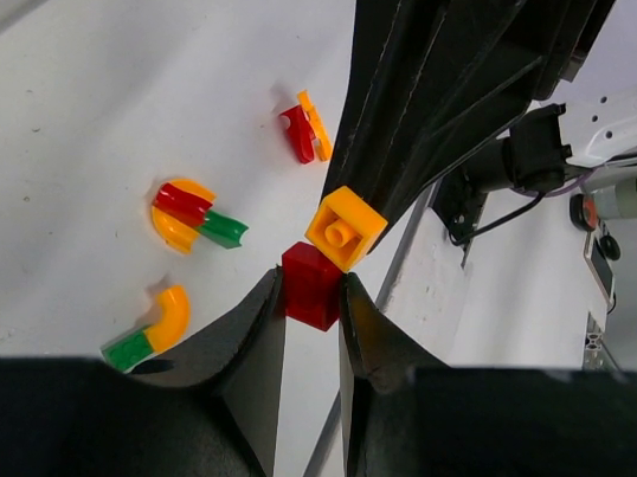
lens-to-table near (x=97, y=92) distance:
0.299 m
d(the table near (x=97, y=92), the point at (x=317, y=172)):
0.193 m
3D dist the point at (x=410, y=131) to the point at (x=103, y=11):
0.283 m
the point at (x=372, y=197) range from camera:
0.128 m
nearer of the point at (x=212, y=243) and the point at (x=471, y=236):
The point at (x=212, y=243)
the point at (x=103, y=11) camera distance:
0.308 m
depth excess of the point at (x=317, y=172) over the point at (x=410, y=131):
0.307 m
